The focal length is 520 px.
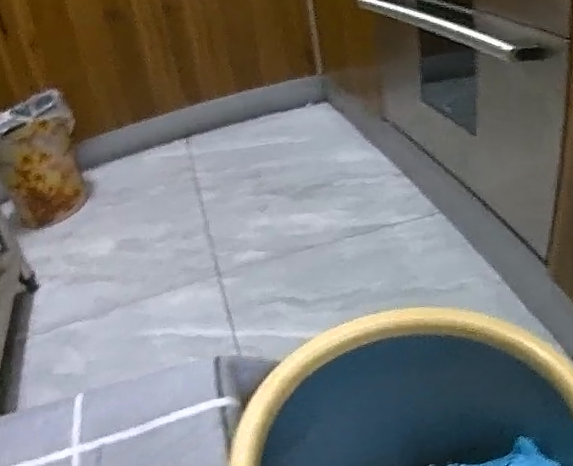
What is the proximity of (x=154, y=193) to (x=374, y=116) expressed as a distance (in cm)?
57.2

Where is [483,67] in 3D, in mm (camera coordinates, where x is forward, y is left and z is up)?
(695, -276, 250)

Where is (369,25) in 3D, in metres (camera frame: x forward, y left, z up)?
(1.070, -0.172, 0.459)

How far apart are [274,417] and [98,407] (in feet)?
0.57

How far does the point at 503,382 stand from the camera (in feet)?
1.25

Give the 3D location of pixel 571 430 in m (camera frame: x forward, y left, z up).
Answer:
(0.314, -0.205, -0.132)

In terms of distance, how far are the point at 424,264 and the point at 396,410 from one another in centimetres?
48.0

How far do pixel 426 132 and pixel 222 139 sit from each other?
0.71 metres

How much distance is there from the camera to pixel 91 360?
82.8cm

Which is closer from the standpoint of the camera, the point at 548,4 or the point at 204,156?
the point at 548,4

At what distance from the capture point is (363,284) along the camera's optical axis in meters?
0.86

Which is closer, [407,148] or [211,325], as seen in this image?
[211,325]

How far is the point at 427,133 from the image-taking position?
95.1 cm

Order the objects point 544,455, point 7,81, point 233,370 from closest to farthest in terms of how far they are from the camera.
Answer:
point 544,455 < point 233,370 < point 7,81

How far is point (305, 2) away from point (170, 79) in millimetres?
448

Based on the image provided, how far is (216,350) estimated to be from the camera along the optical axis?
0.79 meters

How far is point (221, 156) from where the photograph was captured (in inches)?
55.50

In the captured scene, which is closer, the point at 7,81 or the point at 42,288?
the point at 42,288

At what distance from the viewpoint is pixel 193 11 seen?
1385 mm

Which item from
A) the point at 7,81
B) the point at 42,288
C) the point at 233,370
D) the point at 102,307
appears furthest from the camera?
the point at 7,81

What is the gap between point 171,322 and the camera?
869mm

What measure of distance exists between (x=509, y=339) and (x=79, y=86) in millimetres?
1390

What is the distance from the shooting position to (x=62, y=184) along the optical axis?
4.168 ft
